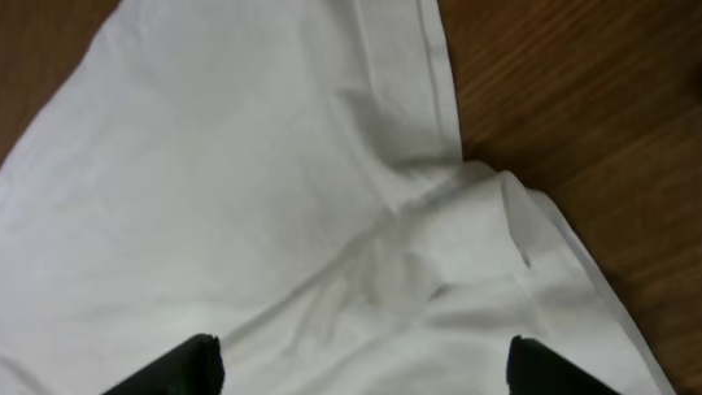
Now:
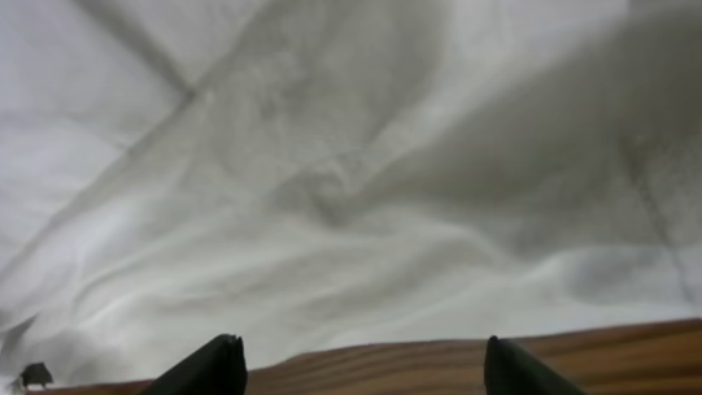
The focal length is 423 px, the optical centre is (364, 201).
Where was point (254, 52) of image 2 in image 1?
[415, 381]
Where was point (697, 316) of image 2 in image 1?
out of view
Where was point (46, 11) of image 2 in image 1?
[277, 336]
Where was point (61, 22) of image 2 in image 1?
[285, 343]
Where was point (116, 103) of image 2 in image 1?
[305, 391]
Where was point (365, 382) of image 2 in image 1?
out of view
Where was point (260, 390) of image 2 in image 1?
out of view
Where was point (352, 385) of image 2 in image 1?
out of view
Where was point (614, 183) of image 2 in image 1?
out of view
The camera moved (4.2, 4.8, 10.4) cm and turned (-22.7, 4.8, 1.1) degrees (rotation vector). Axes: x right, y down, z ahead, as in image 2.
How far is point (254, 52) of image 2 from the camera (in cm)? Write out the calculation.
Same point in image 1: (415, 381)
Lens distortion: small
Without the rotation = (415, 381) rotated by (22.7, -4.8, -1.1) degrees = (378, 202)
Parallax in y = 202 − 52 = 150 px
Pixels from centre = 202 − 201 = 1 px
Depth = (focal length × move down − pixels from centre × move ahead) / parallax = (423 × 4.8 − 1 × 10.4) / 150 = (2030.4 − 10.4) / 150 = 2020 / 150 = 13.5 cm
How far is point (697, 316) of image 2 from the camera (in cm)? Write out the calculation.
Same point in image 1: out of view, so can't triangulate
Estimated depth ≈ 13.0 cm
